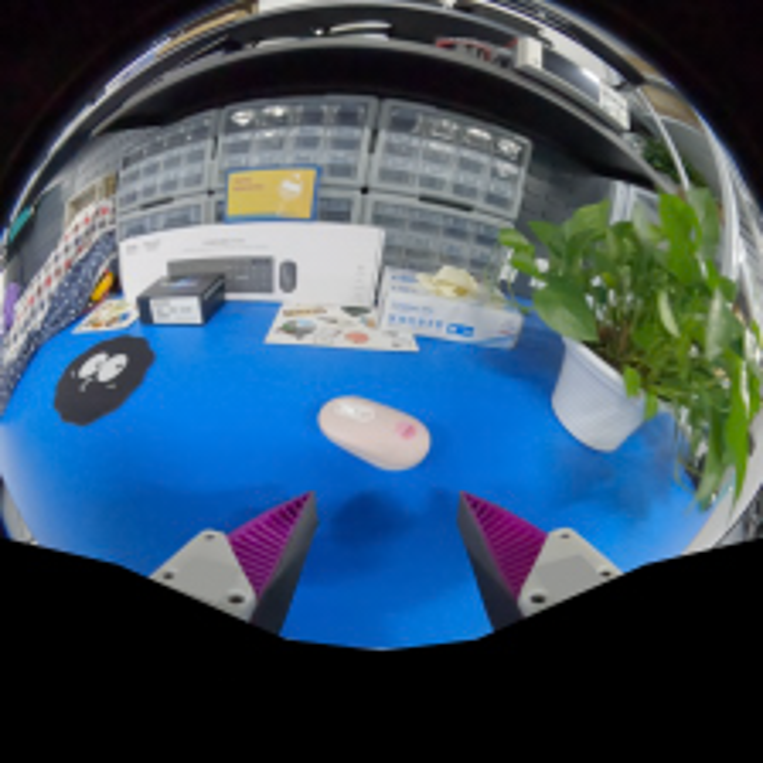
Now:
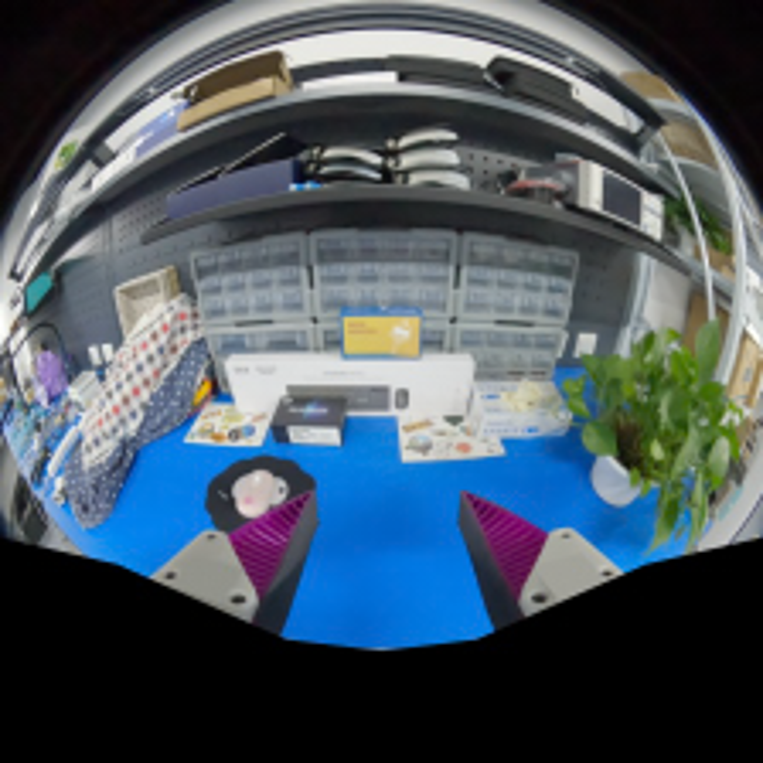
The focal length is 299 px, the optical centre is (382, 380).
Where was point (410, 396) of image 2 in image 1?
[298, 273]
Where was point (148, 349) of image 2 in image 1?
[67, 241]
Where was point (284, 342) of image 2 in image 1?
[179, 219]
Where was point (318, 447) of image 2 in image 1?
[178, 326]
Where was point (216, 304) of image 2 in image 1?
[131, 191]
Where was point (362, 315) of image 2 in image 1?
[251, 171]
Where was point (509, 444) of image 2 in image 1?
[427, 343]
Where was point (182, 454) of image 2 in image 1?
[65, 343]
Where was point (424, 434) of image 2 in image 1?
[307, 319]
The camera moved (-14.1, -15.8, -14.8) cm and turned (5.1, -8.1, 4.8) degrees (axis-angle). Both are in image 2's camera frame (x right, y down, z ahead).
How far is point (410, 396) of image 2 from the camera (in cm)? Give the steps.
In image 1: (298, 273)
Lens distortion: too large to triangulate
Estimated depth ≈ 63.0 cm
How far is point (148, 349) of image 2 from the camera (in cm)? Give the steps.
In image 1: (67, 241)
Lens distortion: too large to triangulate
Estimated depth ≈ 54.4 cm
